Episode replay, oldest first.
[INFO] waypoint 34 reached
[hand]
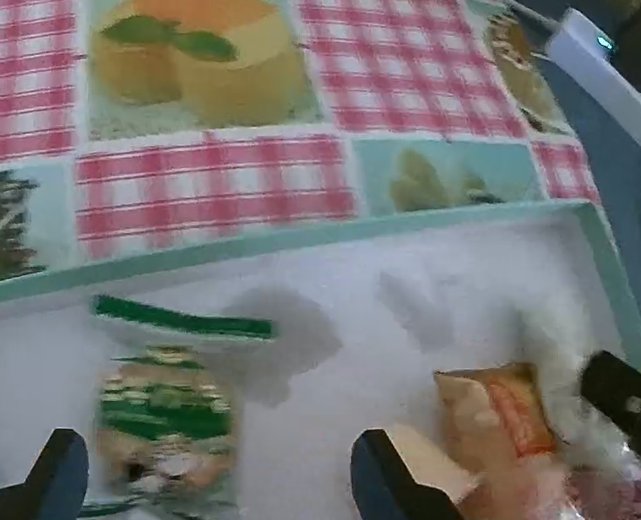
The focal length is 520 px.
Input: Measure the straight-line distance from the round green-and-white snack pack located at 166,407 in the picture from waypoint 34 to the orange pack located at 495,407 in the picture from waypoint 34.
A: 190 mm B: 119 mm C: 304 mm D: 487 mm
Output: B
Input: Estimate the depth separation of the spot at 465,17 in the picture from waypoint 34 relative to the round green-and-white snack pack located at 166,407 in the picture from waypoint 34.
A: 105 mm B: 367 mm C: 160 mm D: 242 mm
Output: C
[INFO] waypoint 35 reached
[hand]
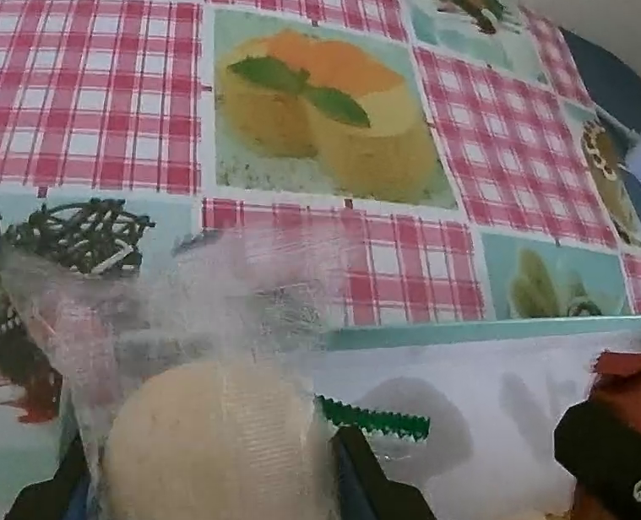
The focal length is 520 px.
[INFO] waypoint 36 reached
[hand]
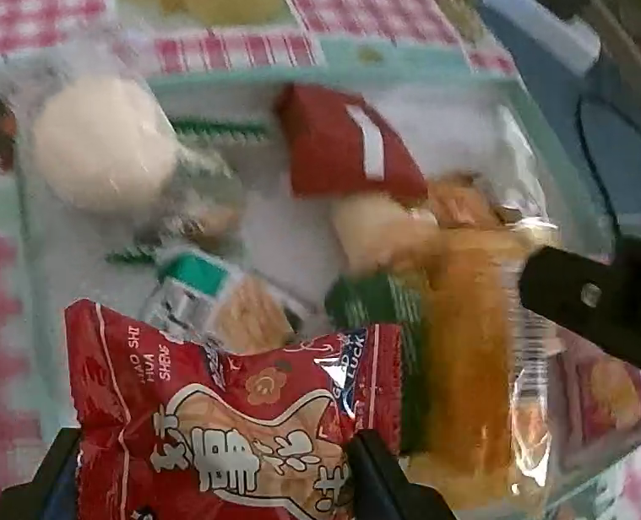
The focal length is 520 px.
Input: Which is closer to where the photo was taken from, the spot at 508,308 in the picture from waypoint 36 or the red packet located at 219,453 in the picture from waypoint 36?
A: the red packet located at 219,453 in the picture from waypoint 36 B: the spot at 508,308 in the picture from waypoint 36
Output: A
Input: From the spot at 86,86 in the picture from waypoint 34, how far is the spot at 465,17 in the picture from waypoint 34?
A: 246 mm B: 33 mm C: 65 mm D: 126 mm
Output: A
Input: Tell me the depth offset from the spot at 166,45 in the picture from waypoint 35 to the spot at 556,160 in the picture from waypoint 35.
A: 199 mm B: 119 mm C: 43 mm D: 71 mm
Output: D
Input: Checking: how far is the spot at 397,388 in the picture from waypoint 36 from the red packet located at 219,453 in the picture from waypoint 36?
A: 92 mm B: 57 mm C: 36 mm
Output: B
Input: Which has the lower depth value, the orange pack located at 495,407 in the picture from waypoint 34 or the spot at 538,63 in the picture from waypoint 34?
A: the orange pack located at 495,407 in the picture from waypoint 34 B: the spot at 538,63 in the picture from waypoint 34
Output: A
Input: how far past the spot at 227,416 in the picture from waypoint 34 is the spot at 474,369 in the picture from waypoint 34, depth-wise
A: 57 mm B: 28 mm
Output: A
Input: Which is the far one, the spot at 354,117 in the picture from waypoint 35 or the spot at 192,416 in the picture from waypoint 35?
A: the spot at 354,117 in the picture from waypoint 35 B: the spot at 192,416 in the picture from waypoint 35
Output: A
